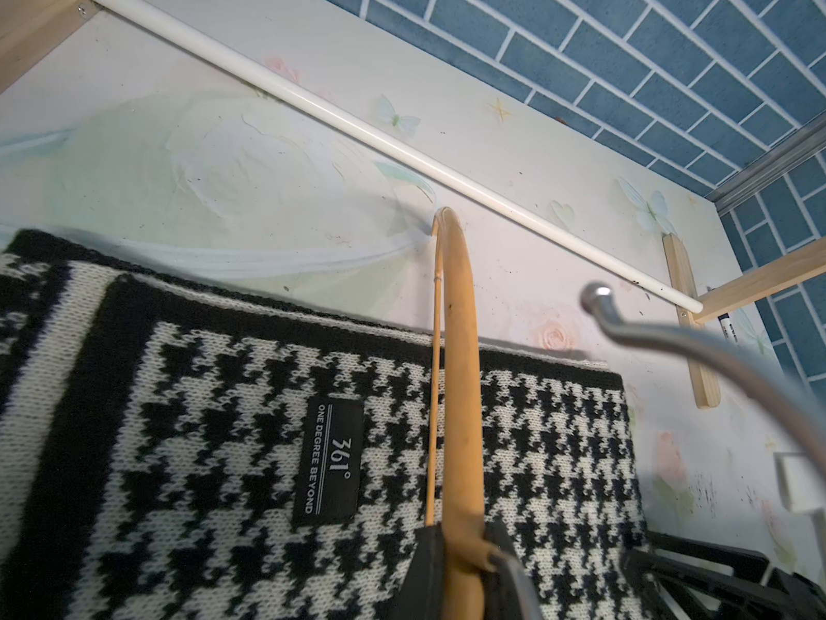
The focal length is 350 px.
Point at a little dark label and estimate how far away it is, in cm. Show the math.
Pixel: (326, 502)
Edges: (300, 461), (359, 467)
Size in pixels = √((359 - 300)² + (467 - 461)²) = 59 px
Real size ≈ 2.8 cm
Distance from the camera = focal length × real size / size in pixels = 350 × 2.8 / 59 = 16.6 cm
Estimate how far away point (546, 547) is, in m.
0.216
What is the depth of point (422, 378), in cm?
21.1
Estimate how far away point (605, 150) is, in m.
0.487
